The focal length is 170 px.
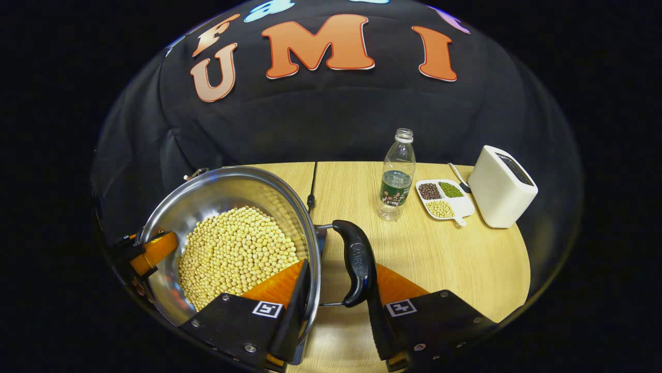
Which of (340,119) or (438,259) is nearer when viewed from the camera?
(438,259)

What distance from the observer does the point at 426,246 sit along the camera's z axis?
219 millimetres

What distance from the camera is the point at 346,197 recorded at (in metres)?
0.337

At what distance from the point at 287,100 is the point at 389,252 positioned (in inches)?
20.32

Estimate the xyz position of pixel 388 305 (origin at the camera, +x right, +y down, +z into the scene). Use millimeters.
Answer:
(28, 66, 61)

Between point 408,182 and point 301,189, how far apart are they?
24.0cm

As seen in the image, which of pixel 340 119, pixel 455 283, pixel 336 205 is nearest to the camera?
pixel 455 283

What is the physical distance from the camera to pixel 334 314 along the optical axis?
15.8 cm

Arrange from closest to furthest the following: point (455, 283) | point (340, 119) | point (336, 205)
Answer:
point (455, 283) → point (336, 205) → point (340, 119)

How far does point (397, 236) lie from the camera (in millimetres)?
245

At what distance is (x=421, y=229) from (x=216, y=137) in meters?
0.785

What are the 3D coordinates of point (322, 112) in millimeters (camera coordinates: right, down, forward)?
(-29, -272, 453)

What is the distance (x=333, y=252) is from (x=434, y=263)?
0.161 m

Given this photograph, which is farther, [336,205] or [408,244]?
[336,205]

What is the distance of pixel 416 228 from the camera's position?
253 mm

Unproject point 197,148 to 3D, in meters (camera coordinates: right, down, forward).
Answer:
(-0.634, -0.223, 0.565)

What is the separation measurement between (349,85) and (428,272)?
0.508 m

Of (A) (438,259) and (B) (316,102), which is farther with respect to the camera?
(B) (316,102)

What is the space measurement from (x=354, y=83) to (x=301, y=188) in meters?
0.353

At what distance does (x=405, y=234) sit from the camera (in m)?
0.246

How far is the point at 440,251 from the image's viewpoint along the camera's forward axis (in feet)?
0.677

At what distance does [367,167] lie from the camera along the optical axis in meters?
0.431

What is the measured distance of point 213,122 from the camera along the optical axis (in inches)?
19.34
